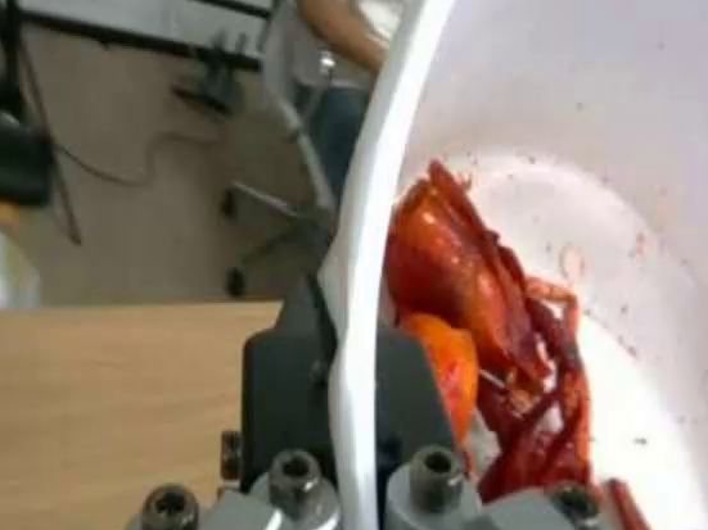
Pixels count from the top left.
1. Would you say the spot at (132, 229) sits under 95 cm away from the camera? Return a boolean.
false
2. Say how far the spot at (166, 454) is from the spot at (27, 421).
12 cm
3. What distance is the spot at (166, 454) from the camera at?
53 cm
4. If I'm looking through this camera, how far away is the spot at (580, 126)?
24 cm
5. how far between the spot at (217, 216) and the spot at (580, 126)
215 cm
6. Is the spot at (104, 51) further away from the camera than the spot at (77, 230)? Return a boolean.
true
